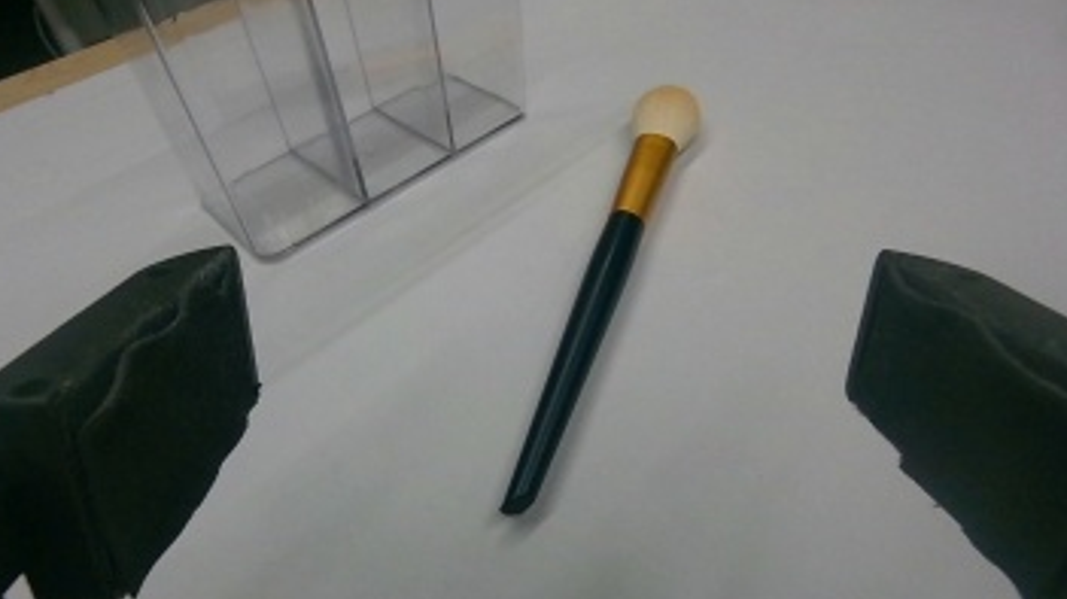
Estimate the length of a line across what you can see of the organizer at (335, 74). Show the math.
Actual span ≈ 13.2 cm
Edge pixels: (153, 97), (521, 97)
Span in pixels = 521 − 153 = 368 px
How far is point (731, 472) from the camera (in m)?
0.16
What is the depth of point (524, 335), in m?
0.19
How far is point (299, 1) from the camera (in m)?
0.19
